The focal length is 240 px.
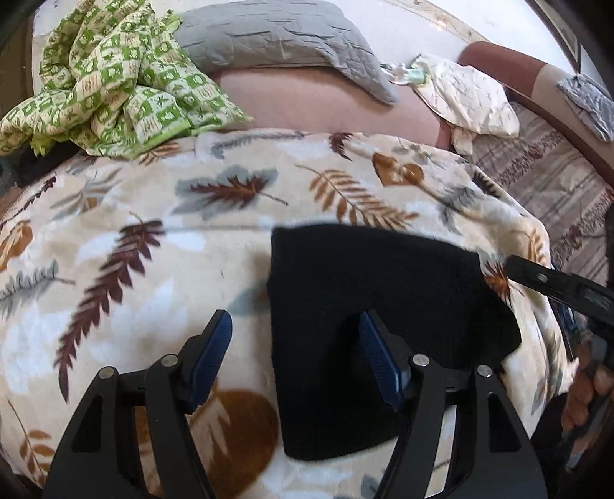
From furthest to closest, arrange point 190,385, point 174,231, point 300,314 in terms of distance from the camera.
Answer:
point 174,231
point 300,314
point 190,385

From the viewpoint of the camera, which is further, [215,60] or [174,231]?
[215,60]

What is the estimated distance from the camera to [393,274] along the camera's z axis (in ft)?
0.516

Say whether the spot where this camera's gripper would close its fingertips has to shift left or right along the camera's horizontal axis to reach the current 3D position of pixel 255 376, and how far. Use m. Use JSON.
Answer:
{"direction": "left", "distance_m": 0.028}

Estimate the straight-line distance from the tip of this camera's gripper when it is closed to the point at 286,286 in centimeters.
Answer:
2.1

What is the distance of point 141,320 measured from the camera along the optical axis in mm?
162

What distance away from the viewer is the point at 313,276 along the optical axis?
149mm

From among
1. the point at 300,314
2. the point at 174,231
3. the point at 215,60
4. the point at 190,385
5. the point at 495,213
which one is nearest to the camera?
the point at 190,385

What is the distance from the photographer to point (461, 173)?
47.5 centimetres

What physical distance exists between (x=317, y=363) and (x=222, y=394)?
0.238 ft

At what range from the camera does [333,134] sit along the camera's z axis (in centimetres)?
53.5

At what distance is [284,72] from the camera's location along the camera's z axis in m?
0.445

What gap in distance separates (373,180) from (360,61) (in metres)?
0.319

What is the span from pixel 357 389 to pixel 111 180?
418mm

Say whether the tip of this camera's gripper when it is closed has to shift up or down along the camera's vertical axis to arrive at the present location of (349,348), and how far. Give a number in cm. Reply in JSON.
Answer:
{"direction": "down", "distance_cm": 2.0}

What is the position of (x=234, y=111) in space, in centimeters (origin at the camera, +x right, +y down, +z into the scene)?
(-12.2, -28.0, 40.7)

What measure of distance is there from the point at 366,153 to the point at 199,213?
335 millimetres

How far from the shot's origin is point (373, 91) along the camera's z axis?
18.09 inches

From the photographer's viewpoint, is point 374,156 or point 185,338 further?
point 374,156

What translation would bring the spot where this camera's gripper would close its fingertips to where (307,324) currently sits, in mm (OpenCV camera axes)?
(7, 7, 2)

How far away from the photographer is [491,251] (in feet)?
0.936

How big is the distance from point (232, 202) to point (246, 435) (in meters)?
0.246

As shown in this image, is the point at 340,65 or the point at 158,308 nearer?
the point at 158,308

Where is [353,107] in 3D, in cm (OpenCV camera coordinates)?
(14.7, -36.2, 50.4)

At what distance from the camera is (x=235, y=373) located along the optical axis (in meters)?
0.148

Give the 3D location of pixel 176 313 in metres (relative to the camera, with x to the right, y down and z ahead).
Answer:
(-0.098, 0.051, 0.173)

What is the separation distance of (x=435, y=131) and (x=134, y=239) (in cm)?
76.9
